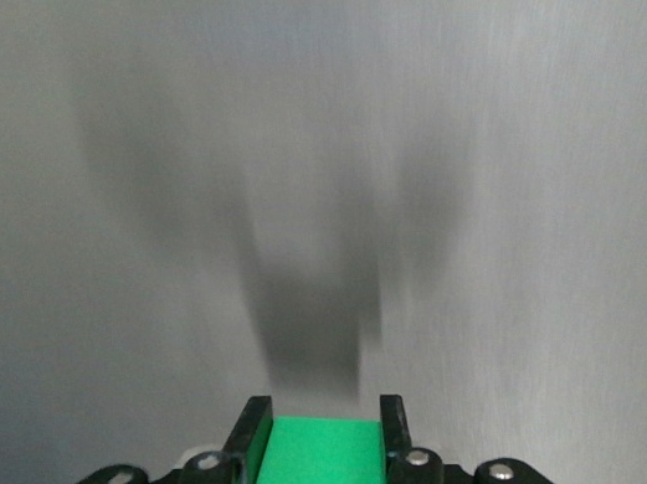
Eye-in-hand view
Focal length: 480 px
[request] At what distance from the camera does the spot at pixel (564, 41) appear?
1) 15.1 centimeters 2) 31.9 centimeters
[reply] 1
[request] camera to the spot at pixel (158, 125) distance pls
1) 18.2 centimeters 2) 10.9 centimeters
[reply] 1
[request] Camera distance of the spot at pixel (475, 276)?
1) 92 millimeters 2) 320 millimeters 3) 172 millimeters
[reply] 3
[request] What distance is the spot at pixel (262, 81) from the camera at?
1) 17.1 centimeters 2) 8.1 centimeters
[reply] 1
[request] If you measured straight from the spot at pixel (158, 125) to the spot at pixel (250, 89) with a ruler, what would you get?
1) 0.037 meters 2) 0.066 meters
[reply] 1
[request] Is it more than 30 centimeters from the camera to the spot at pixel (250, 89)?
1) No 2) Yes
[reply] 1
